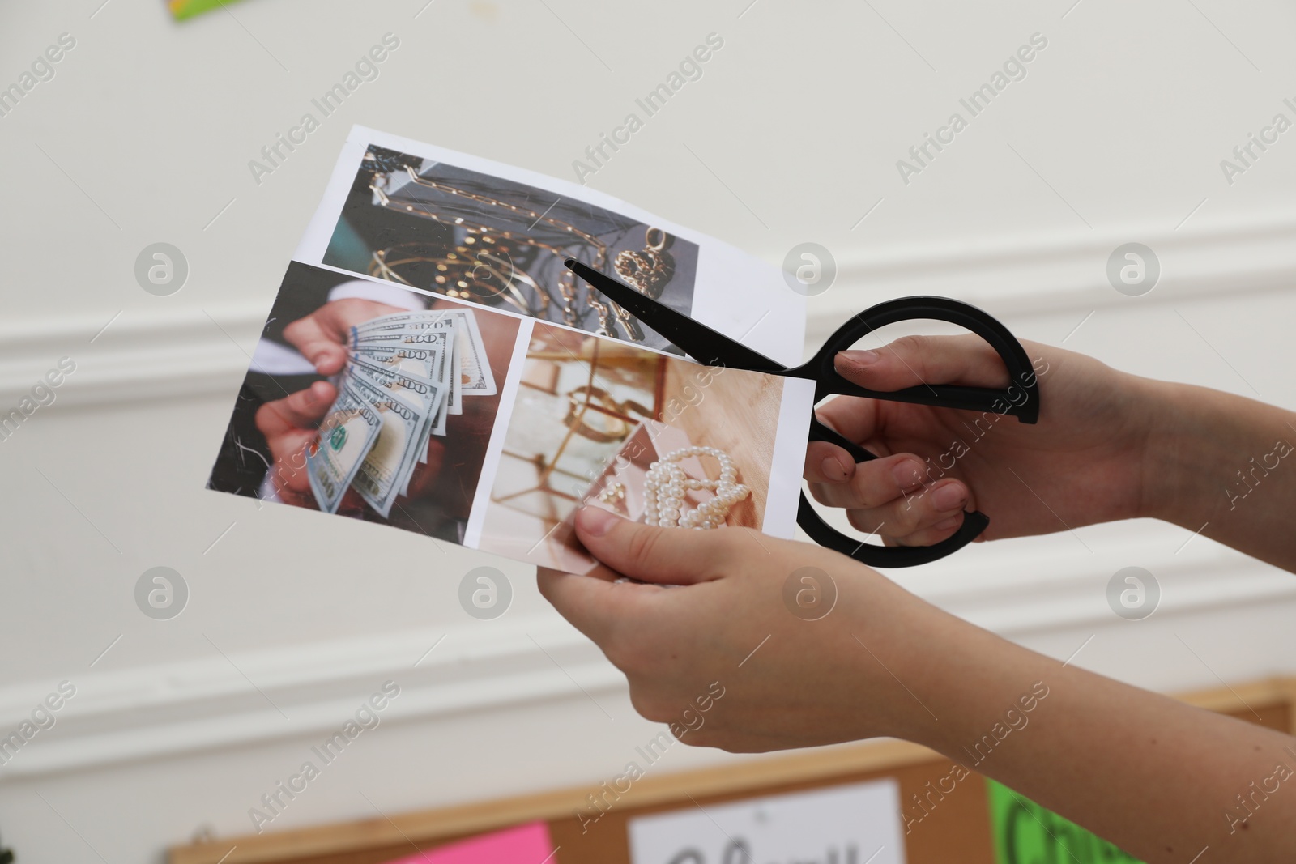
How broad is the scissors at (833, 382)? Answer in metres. roughly 0.086 m
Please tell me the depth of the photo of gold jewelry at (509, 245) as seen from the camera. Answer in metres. roughly 0.374 m
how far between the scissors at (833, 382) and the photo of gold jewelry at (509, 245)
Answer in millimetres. roughly 123 mm
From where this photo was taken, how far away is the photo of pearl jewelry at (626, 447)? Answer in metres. roughly 0.359 m
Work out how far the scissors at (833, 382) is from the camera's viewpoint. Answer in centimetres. roughly 38.2 cm
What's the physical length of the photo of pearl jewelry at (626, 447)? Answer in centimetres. roughly 9.6 cm
